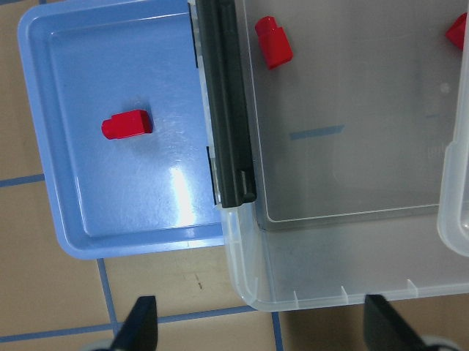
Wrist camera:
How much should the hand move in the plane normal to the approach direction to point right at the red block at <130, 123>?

Left: 14.8 centimeters / up: 9.6 centimeters.

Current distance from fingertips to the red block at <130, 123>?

33.6 centimeters.

